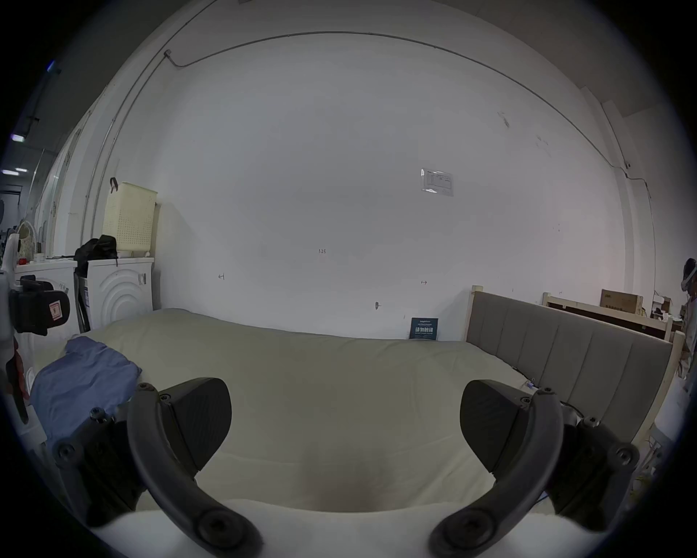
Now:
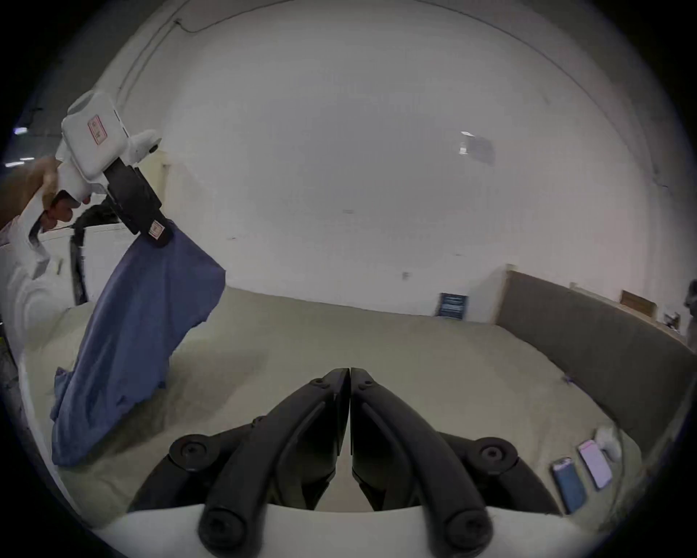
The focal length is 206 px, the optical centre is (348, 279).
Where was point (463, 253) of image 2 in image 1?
[429, 279]
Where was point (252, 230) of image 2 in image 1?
[238, 268]
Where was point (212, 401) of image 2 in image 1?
hidden
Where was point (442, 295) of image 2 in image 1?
[414, 320]
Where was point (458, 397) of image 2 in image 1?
[416, 406]
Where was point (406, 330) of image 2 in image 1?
[376, 353]
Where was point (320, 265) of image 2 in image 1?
[299, 299]
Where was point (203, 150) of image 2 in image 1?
[191, 191]
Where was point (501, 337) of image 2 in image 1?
[468, 353]
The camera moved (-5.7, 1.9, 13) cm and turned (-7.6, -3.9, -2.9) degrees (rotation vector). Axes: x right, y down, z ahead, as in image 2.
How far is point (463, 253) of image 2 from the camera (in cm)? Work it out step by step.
In image 1: (429, 279)
Lens distortion: too large to triangulate
Depth by eye ≈ 99.0 cm
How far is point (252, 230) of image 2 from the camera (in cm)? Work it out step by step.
In image 1: (238, 268)
Lens distortion: too large to triangulate
Depth by eye ≈ 102.0 cm
